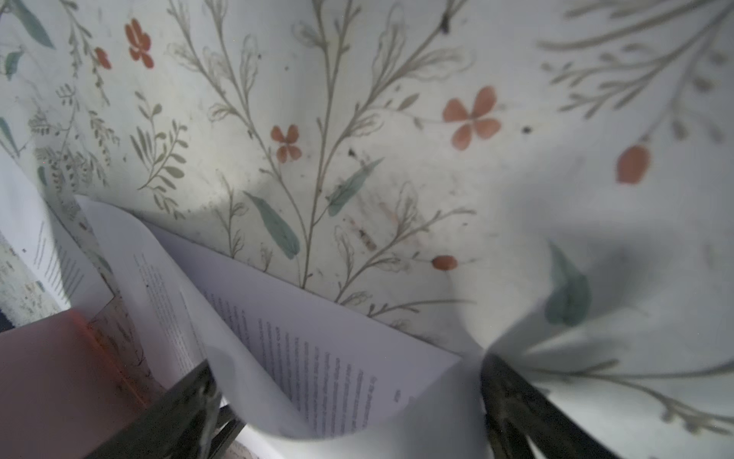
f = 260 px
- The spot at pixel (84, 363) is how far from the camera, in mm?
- Approximately 308 millimeters.
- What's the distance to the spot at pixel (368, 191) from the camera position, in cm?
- Around 8.9 centimeters.
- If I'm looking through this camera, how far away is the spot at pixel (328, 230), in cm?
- Approximately 10.2 centimeters.
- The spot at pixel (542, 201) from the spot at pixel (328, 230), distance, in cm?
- That's roughly 7.0 centimeters.
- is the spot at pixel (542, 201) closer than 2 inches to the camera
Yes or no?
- no
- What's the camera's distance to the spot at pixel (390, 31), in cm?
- Roughly 6.8 centimeters.
